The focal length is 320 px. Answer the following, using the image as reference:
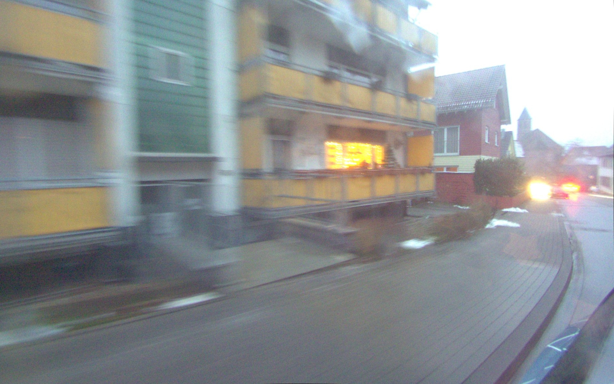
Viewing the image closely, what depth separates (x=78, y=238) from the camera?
563 centimetres

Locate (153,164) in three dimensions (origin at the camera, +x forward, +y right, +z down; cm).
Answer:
(833, -393, -61)

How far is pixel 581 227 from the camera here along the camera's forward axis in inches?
466

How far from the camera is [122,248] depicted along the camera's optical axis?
24.2ft

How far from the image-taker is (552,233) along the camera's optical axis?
963cm

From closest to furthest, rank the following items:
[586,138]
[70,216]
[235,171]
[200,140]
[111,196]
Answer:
[70,216], [111,196], [200,140], [235,171], [586,138]

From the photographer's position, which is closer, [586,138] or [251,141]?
[251,141]

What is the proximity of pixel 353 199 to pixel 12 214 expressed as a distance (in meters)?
8.22

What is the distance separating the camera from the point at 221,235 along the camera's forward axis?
902 centimetres

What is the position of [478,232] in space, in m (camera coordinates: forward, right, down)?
(9.02, 5.00, 1.21)

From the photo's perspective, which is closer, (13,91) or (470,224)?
(13,91)

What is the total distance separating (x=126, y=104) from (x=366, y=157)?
930cm

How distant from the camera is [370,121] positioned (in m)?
11.4

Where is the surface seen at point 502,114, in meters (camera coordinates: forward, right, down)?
(27.18, 17.06, -6.09)

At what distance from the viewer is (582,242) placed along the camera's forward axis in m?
8.73

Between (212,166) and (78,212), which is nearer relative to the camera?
(78,212)

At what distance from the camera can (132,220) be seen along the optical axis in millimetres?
7557

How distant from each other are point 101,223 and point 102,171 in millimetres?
1762

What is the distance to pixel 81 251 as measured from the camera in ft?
22.9

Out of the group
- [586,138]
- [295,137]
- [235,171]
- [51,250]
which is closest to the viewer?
[51,250]

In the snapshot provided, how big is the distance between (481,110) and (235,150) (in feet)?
61.3

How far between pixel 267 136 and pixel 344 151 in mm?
3605

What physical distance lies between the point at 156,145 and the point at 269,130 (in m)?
3.43
